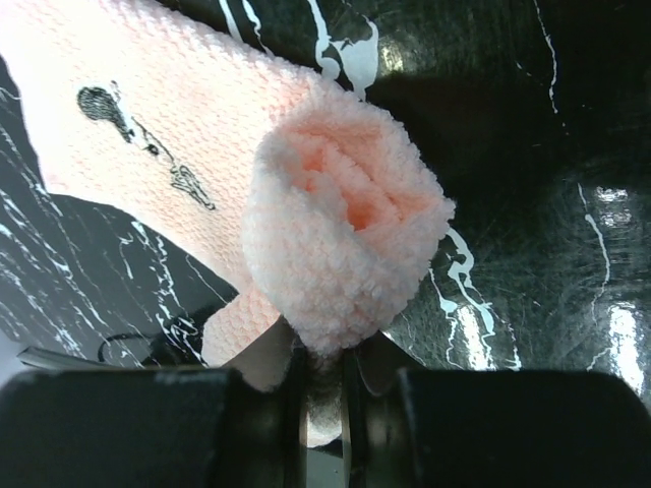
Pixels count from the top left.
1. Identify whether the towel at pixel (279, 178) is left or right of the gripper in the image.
left
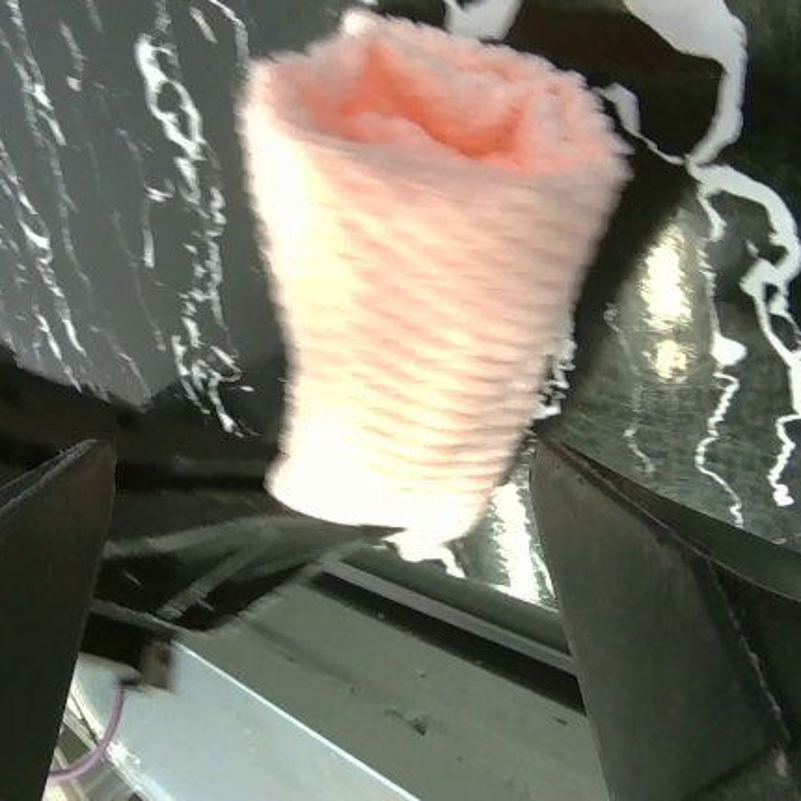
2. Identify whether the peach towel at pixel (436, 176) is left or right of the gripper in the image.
right
